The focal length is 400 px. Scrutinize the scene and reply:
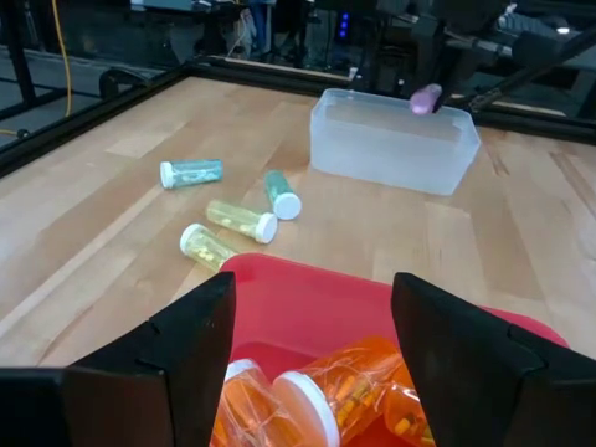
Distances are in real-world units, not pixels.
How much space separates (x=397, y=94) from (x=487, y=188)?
0.270 m

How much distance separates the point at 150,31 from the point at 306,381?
316.3 centimetres

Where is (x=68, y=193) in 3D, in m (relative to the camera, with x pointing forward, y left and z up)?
(0.383, 0.226, 0.030)

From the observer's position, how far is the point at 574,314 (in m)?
0.329

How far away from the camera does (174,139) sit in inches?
20.15

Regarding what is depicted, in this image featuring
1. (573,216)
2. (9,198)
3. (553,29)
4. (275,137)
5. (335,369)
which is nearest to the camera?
(335,369)

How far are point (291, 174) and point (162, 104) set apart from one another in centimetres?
27.8

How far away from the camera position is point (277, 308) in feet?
0.826

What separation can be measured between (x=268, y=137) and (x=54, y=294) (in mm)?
348

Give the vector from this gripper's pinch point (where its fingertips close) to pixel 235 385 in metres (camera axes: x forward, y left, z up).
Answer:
(0.077, 0.034, -0.056)

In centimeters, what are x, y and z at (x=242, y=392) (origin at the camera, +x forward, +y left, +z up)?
(18.5, 2.6, -7.9)

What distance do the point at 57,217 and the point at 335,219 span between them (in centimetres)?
25.8

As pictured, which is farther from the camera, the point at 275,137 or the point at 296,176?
the point at 275,137

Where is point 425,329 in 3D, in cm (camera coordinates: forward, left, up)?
(8.5, -2.6, -2.2)

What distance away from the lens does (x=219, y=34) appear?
2136 millimetres

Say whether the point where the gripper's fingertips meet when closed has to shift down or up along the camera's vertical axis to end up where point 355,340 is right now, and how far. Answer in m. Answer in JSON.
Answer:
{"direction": "down", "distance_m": 0.049}

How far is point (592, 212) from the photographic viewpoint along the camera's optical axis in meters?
0.477

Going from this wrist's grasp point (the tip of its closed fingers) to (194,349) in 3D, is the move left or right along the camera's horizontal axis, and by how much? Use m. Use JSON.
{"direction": "left", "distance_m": 0.024}

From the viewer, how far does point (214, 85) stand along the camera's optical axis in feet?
2.371

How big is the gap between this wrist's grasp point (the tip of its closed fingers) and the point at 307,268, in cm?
12.4

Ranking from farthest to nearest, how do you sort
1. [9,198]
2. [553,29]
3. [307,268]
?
1. [553,29]
2. [9,198]
3. [307,268]

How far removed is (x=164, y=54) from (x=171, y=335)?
3.229 m

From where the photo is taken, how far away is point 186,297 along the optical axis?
0.089 meters

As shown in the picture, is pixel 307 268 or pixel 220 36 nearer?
pixel 307 268

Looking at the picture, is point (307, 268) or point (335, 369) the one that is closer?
point (335, 369)

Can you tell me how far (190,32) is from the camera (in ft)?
7.806

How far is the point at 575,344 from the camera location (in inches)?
11.88
